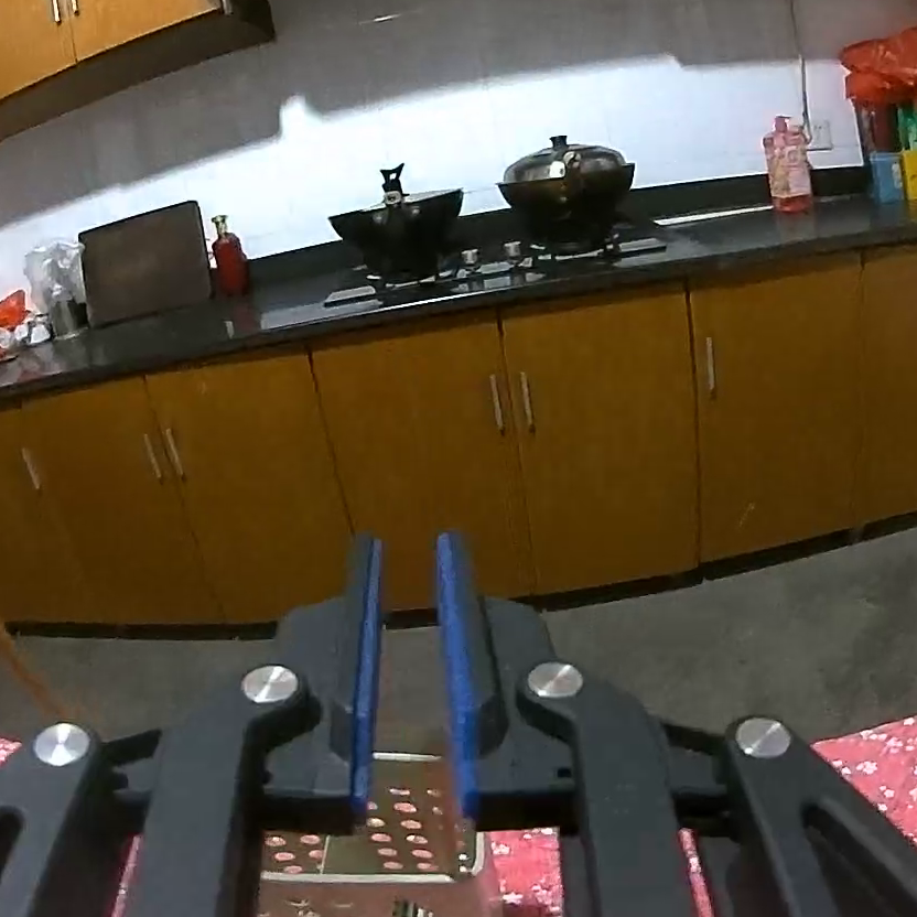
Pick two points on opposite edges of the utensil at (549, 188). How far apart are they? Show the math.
Physical span ≈ 27.0 cm
Edges: (503, 176), (618, 208)
Span in pixels = √((618 - 503)² + (208 - 176)²) = 119 px
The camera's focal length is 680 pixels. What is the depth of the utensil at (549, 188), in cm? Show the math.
Depth = focal length · physical span / span in pixels = 680 · 27.0 / 119 = 154.3 cm
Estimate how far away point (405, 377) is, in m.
1.35
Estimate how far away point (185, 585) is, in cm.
157.4
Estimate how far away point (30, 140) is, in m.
1.85
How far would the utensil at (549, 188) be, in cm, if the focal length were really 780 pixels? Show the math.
Depth = focal length · physical span / span in pixels = 780 · 27.0 / 119 = 177.0 cm
